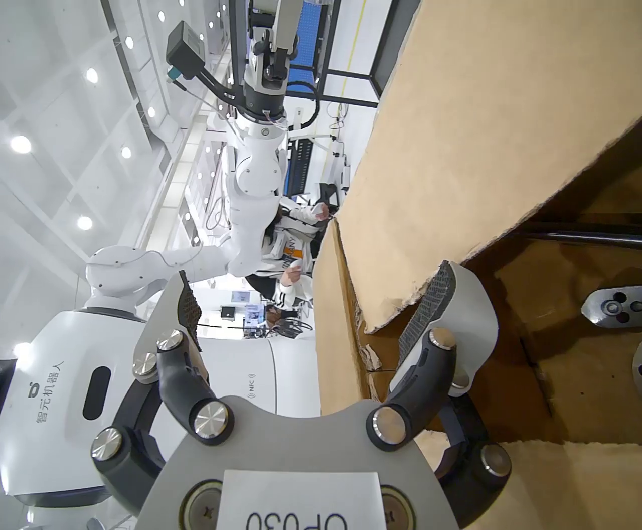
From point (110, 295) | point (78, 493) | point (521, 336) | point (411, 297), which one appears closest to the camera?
point (411, 297)

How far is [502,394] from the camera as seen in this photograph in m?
0.168

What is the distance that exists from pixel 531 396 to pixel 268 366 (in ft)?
1.217

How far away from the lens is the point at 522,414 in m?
0.161

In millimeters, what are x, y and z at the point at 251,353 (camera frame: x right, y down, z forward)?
(-107, 184, 449)

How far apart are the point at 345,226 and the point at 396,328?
9.8 centimetres

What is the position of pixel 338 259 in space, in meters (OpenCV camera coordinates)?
(0.028, 0.004, 0.222)

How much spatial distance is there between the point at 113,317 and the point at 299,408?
0.354 meters

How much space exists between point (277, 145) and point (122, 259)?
0.400 m

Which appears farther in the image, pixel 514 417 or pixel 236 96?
pixel 236 96

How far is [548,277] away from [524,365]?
0.076 meters

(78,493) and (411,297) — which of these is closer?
(411,297)

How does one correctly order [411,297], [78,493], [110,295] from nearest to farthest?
[411,297]
[78,493]
[110,295]

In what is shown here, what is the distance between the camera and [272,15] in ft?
0.903

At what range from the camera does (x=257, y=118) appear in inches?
12.67

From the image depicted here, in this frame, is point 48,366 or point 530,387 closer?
point 530,387

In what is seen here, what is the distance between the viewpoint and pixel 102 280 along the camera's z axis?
17.77 inches

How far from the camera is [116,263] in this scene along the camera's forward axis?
1.565ft

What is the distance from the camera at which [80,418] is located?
0.299 metres

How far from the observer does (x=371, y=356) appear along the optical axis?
17.4cm

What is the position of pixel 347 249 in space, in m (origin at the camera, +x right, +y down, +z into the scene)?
(0.035, -0.005, 0.214)

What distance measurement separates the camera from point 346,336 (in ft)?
0.610

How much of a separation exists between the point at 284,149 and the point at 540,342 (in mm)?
382
